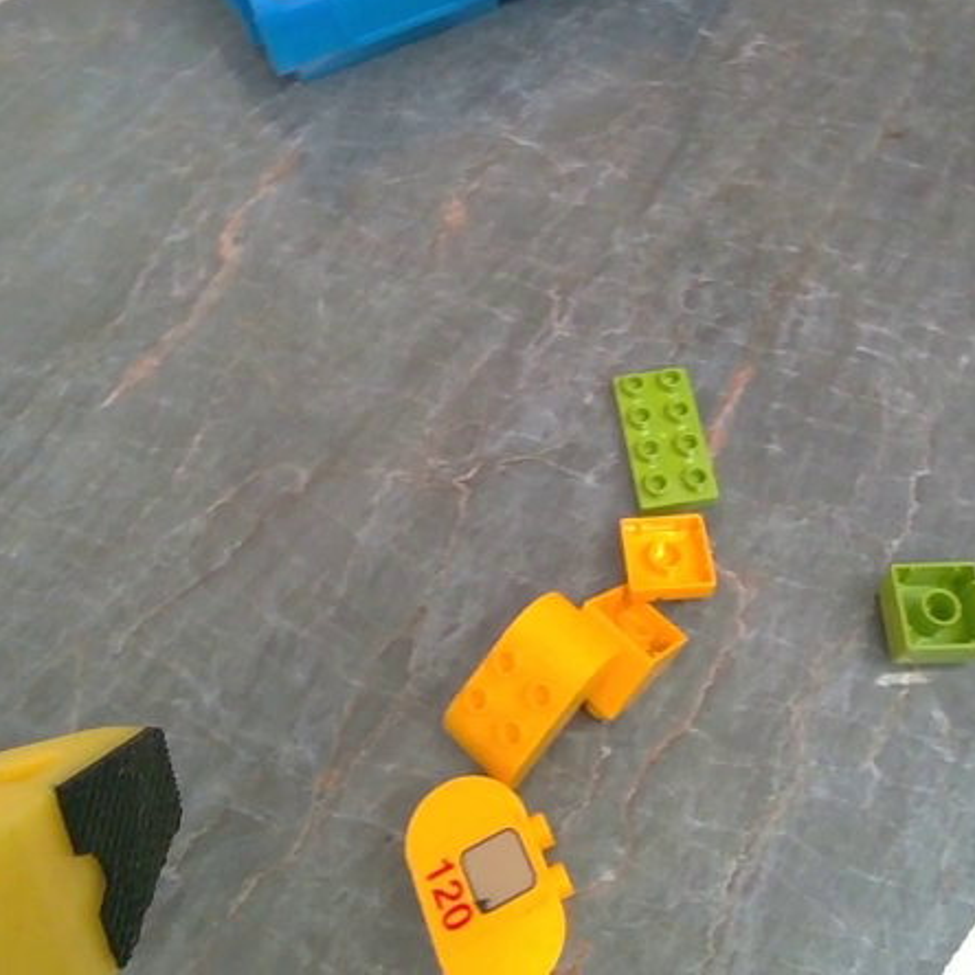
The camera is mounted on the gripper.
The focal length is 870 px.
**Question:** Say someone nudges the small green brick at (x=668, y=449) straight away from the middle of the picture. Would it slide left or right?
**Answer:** Right.

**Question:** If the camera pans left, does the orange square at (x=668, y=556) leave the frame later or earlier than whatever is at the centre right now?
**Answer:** Earlier.

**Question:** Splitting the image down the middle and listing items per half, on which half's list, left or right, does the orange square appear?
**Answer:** Right.

